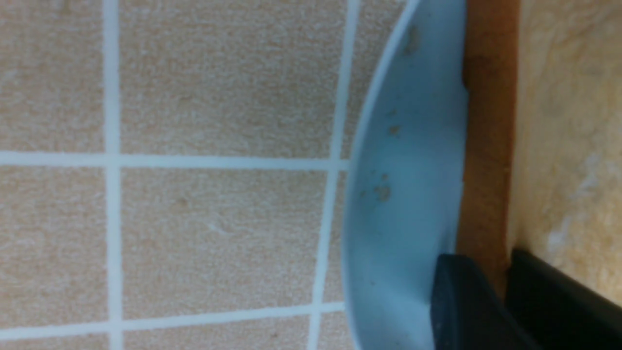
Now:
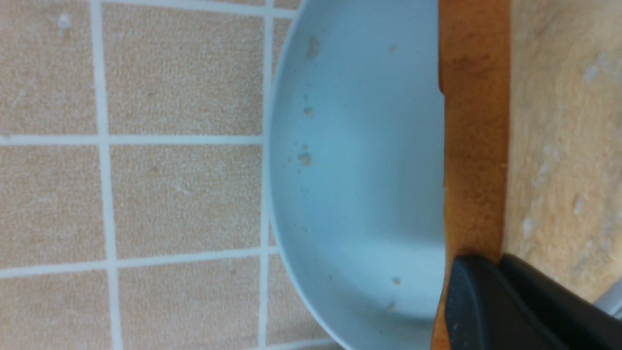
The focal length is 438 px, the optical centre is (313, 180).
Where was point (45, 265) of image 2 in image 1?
[24, 328]
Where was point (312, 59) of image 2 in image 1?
[407, 59]
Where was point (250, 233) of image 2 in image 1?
[301, 285]
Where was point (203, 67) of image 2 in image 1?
[258, 63]
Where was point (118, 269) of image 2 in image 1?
[124, 332]
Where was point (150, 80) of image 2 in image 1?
[183, 78]
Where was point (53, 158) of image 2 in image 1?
[38, 184]
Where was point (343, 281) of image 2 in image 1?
[413, 348]
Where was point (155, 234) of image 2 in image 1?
[177, 287]
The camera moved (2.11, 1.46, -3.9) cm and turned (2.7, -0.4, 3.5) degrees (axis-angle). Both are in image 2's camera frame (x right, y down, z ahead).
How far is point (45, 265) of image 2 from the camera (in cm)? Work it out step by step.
In image 1: (24, 328)
Lens distortion: small
Without the rotation = (24, 328) rotated by (-2.7, 0.4, -3.5) degrees = (33, 368)
Shift in y = 368 - 265 = 103 px
Pixels from centre = 368 - 180 = 188 px
Depth = (focal length * move down - pixels from centre * move ahead) / shift = (438 * 1.46 - 188 * (-3.9)) / 103 = (639.48 - (-733.2)) / 103 = 1372.68 / 103 = 13.3 cm
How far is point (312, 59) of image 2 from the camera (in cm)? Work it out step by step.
In image 1: (407, 59)
Lens distortion: small
Without the rotation = (407, 59) rotated by (-2.7, 0.4, -3.5) degrees = (402, 75)
Shift in x = 402 - 312 = 90 px
Pixels from centre = 402 - 313 = 89 px
Depth = (focal length * move right - pixels from centre * move ahead) / shift = (438 * 2.11 - 89 * (-3.9)) / 90 = (924.18 - (-347.1)) / 90 = 1271.28 / 90 = 14.1 cm
